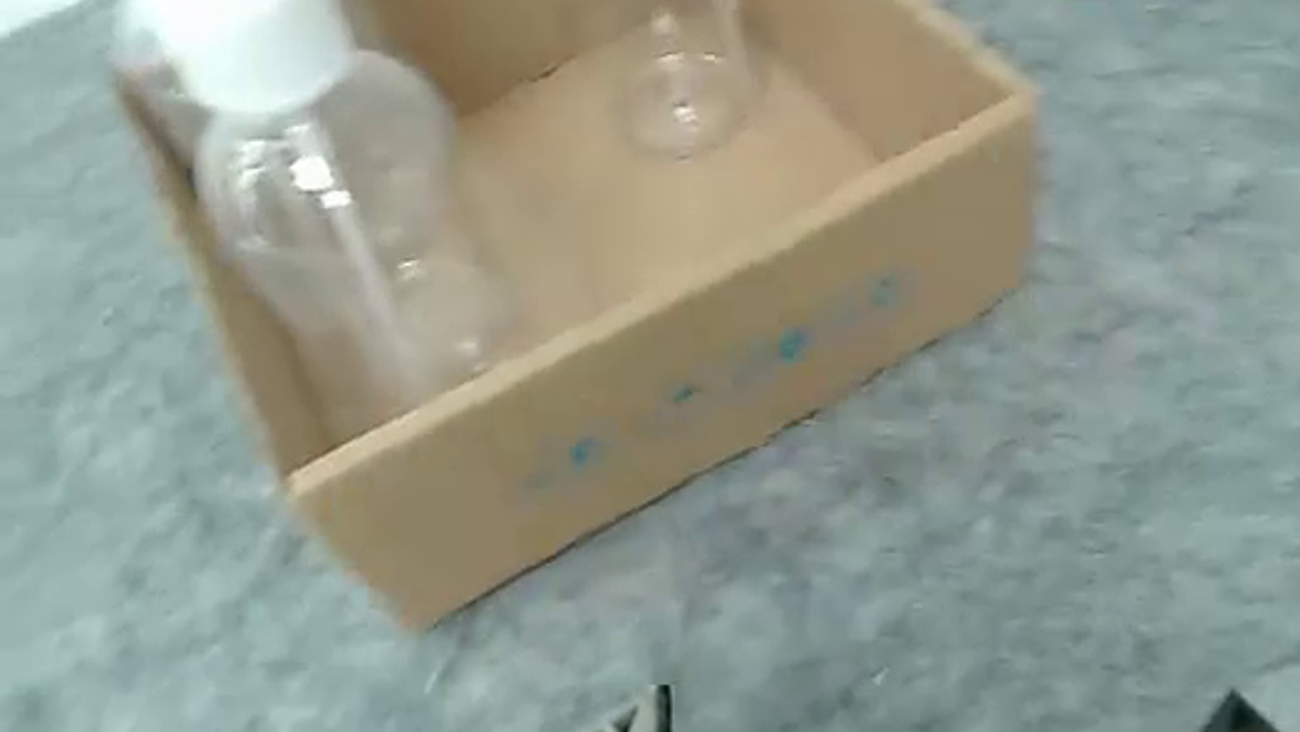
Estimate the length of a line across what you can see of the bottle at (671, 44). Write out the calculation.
Actual span ≈ 3.6 cm
Edge pixels: (628, 44), (747, 44)
Span in pixels = 747 - 628 = 119 px
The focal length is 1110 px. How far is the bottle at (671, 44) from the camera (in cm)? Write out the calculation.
Depth = focal length · actual span / span in pixels = 1110 · 3.6 / 119 = 33.6 cm
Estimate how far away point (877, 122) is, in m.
0.28
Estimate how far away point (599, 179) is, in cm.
30.4
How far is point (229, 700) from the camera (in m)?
0.22
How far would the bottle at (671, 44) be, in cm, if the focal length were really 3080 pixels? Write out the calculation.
Depth = focal length · actual span / span in pixels = 3080 · 3.6 / 119 = 93.2 cm
